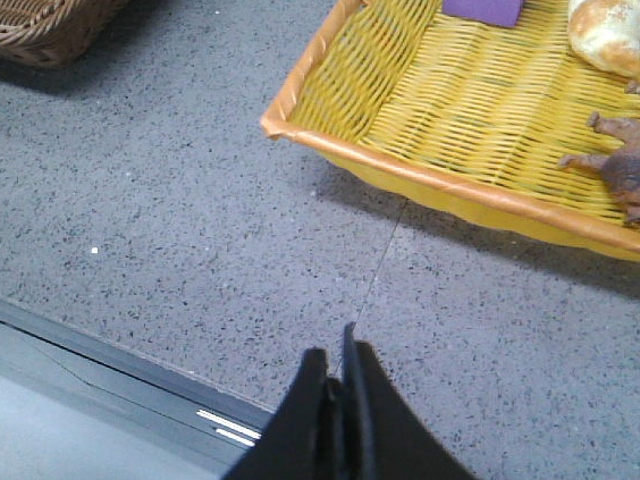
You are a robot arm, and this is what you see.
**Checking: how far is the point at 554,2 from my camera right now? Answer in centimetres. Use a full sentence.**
In camera coordinates, the point at 554,2 has a depth of 44.8 centimetres.

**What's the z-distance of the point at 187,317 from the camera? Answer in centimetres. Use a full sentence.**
The point at 187,317 sits 33.6 centimetres from the camera.

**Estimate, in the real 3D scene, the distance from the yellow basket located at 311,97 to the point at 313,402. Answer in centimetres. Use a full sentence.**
The straight-line distance between the yellow basket located at 311,97 and the point at 313,402 is 27.4 centimetres.

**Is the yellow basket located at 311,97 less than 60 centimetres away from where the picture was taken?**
Yes.

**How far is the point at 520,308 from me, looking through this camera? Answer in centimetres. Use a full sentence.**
The camera depth at the point at 520,308 is 32.4 centimetres.

